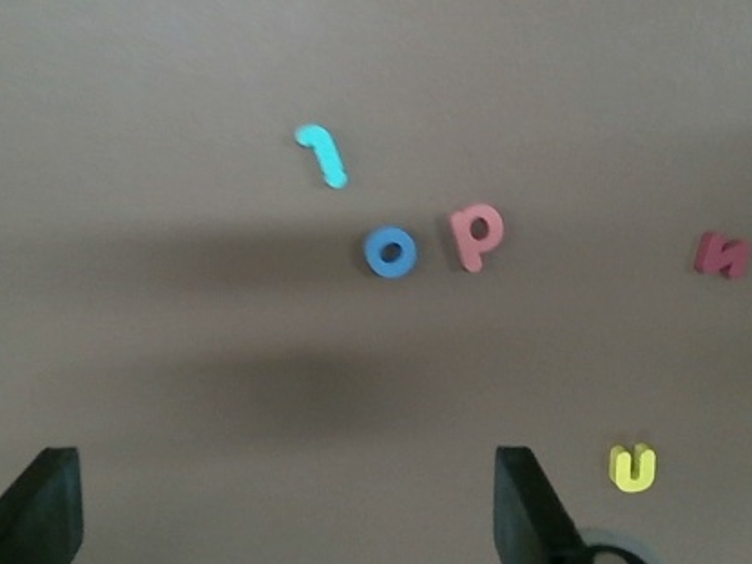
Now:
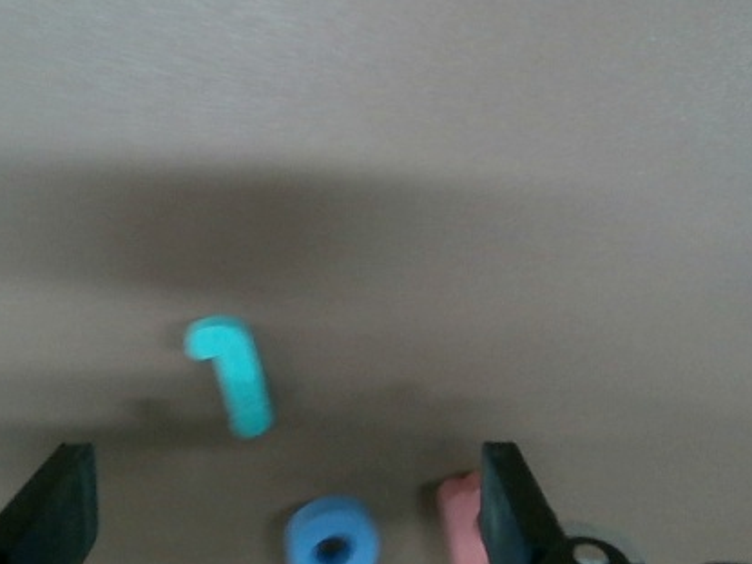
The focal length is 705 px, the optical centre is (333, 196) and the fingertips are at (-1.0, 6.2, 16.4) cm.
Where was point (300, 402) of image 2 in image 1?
[368, 171]
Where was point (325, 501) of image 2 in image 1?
[384, 228]
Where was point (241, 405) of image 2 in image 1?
[330, 169]
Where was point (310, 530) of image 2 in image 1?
[377, 239]
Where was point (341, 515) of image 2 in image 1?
[394, 231]
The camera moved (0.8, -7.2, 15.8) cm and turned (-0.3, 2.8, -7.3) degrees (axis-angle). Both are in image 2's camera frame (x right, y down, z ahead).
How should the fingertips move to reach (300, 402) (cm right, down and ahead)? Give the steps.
In image 1: (368, 171)
Lens distortion: small
With the camera's turn undone = (368, 171) rotated by (0.3, -2.8, 7.3) degrees = (337, 170)
Parallax in y = 170 - 402 = -232 px
Pixels from centre = 170 - 196 = -26 px
Depth = (focal length * move down - pixels from centre * move ahead) / parallax = (705 * (-7.2) - (-26) * 15.8) / (-232) = (-5076 - (-410.8)) / (-232) = -4665.2 / (-232) = 20.1 cm
Right of the camera = (x - centre x) * depth / focal length = (300 - 333) * 20.1 / 705 = -0.9 cm
Down from the camera = (y - centre y) * depth / focal length = (402 - 196) * 20.1 / 705 = 5.9 cm
From the fingertips = (right, down, depth) - fingertips = (-0.9, 5.9, 20.1) - (-1.0, 6.2, 16.4) = (0.1, -0.3, 3.7) cm
Is that point where the fingertips would close? no
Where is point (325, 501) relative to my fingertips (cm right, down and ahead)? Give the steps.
In image 1: (384, 228)
Lens distortion: small
With the camera's turn undone = (384, 228) rotated by (0.3, -2.8, 7.3) degrees = (345, 228)
Parallax in y = 228 - 501 = -273 px
Pixels from centre = 228 - 196 = 32 px
Depth = (focal length * move down - pixels from centre * move ahead) / parallax = (705 * (-7.2) - 32 * 15.8) / (-273) = (-5076 - 505.6) / (-273) = -5581.6 / (-273) = 20.4 cm
Right of the camera = (x - centre x) * depth / focal length = (325 - 333) * 20.4 / 705 = -0.2 cm
Down from the camera = (y - centre y) * depth / focal length = (501 - 196) * 20.4 / 705 = 8.8 cm
From the fingertips = (right, down, depth) - fingertips = (-0.2, 8.8, 20.4) - (-1.0, 6.2, 16.4) = (0.8, 2.6, 4.0) cm
Is that point where the fingertips would close? no
